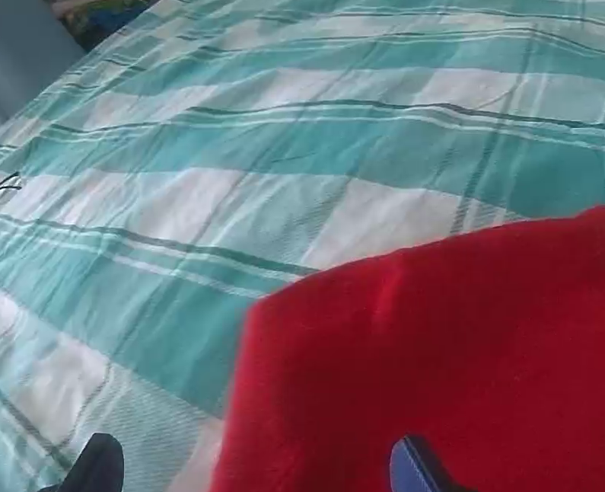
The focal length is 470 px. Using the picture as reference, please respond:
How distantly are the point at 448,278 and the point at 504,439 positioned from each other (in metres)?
0.075

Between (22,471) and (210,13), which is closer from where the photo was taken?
(22,471)

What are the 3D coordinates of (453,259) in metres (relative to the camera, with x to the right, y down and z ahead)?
(0.068, 0.005, 0.206)

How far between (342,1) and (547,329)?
1.930 feet

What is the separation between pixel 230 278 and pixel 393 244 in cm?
10.2

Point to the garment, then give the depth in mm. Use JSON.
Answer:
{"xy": [460, 420], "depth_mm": 163}

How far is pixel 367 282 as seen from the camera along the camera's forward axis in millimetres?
219

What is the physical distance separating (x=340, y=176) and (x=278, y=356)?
149 mm

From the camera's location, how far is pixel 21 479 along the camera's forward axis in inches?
9.65

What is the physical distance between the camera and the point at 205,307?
28.3cm

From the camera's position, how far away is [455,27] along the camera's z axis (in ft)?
1.483

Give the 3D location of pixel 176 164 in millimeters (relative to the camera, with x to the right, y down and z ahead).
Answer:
(-115, -78, 422)

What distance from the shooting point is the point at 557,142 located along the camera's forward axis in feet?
0.894

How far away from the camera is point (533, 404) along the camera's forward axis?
155 mm

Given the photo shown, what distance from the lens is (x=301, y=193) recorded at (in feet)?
1.039

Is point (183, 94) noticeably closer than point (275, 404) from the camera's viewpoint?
No

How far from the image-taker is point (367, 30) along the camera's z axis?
514 mm

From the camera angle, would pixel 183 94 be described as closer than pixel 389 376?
No
